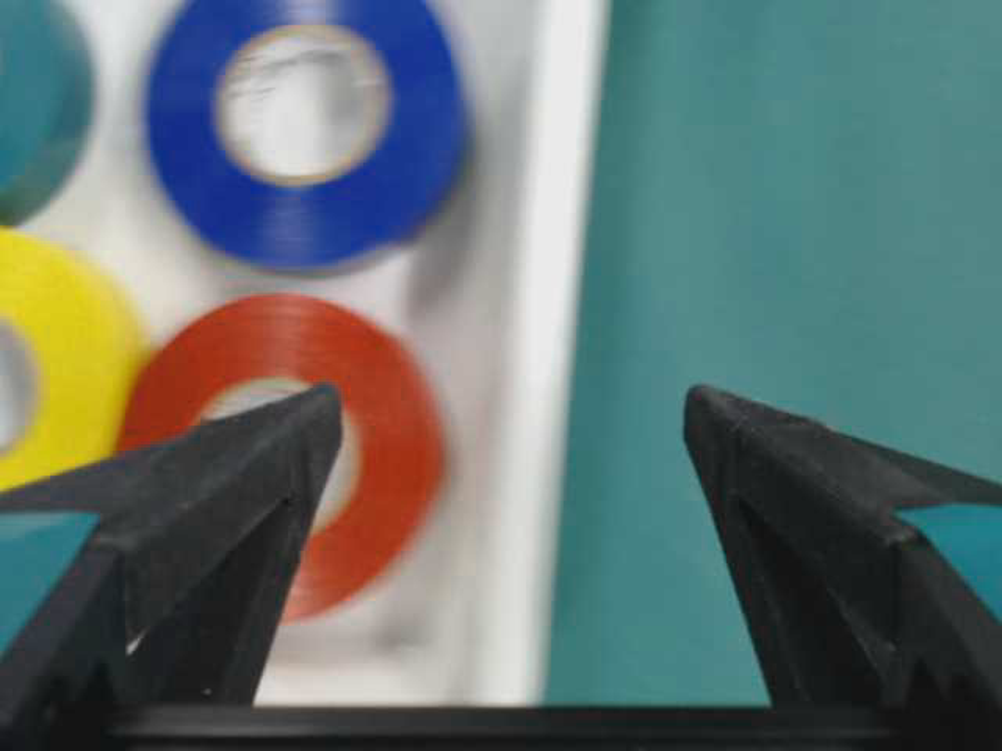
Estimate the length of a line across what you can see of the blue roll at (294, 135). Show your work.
Actual size ≈ 7.2 cm
Endpoints: (149, 135), (465, 135)
Size in pixels = 465 - 149 = 316 px
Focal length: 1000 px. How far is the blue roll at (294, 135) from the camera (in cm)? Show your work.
Depth = focal length × actual size / size in pixels = 1000 × 7.2 / 316 = 22.8 cm
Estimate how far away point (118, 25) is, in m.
0.248
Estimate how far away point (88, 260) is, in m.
0.244
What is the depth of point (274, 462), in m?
0.134
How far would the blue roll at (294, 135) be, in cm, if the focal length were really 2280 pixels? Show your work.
Depth = focal length × actual size / size in pixels = 2280 × 7.2 / 316 = 51.9 cm
